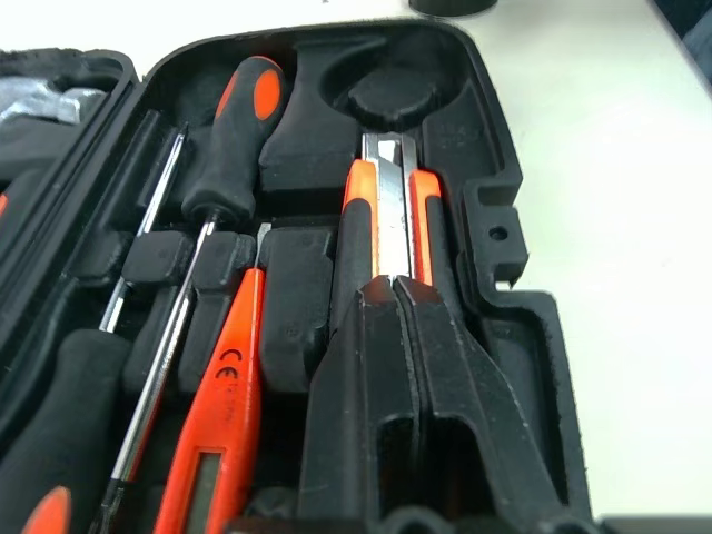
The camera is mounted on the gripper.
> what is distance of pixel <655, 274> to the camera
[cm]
12.4 cm
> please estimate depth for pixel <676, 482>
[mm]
94 mm
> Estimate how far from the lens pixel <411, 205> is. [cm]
12.9 cm
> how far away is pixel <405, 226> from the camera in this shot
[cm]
12.5 cm
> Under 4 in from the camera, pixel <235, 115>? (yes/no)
No
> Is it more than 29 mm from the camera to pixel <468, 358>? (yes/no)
Yes
